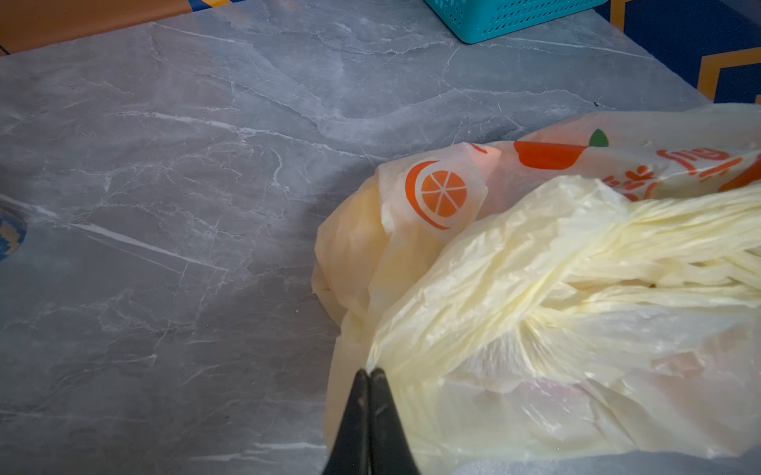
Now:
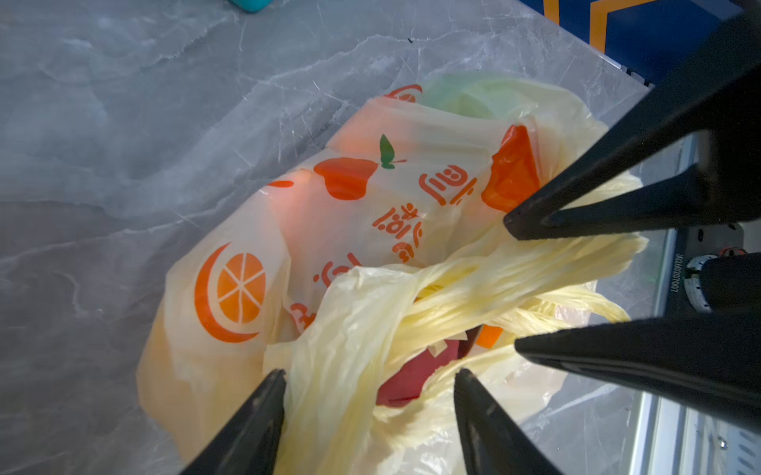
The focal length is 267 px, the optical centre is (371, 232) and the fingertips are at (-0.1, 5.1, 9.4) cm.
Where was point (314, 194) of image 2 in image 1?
[503, 165]
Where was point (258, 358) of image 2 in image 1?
[444, 243]
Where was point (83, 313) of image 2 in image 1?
[277, 184]
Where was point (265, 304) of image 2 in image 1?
[462, 210]
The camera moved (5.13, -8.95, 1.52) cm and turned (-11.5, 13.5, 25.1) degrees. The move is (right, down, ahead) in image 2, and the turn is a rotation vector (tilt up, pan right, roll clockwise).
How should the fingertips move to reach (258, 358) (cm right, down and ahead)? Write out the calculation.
Same point in image 1: (444, 243)
Lens distortion: small
Corrected for the turn = (444, 243) rotated by (11.5, -13.5, -25.1) degrees = (368, 173)
Disparity in y = 173 − 358 = -185 px
Pixels from centre = 173 − 232 = -59 px
Depth = (focal length × move down − pixels from centre × move ahead) ÷ disparity = (267 × (-8.95) − (-59) × 1.52) ÷ (-185) = (-2389.65 − (-89.68)) ÷ (-185) = -2299.97 ÷ (-185) = 12.4 cm
Right of the camera ≈ -5.2 cm
Down from the camera ≈ 5.5 cm
Offset = (right, down, depth) − fingertips = (-5.2, 5.5, 12.4) − (-0.1, 5.1, 9.4) = (-5.1, 0.4, 3.0) cm
If I closed now, would that point be between the fingertips? no
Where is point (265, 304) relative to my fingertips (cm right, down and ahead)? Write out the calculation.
Same point in image 1: (462, 210)
Lens distortion: small
Corrected for the turn = (462, 210) rotated by (11.5, -13.5, -25.1) degrees = (371, 134)
Disparity in y = 134 − 304 = -170 px
Pixels from centre = 134 − 232 = -98 px
Depth = (focal length × move down − pixels from centre × move ahead) ÷ disparity = (267 × (-8.95) − (-98) × 1.52) ÷ (-170) = (-2389.65 − (-148.96)) ÷ (-170) = -2240.69 ÷ (-170) = 13.2 cm
Right of the camera ≈ -5.2 cm
Down from the camera ≈ 3.3 cm
Offset = (right, down, depth) − fingertips = (-5.2, 3.3, 13.2) − (-0.1, 5.1, 9.4) = (-5.1, -1.8, 3.8) cm
If I closed now, would that point be between the fingertips? no
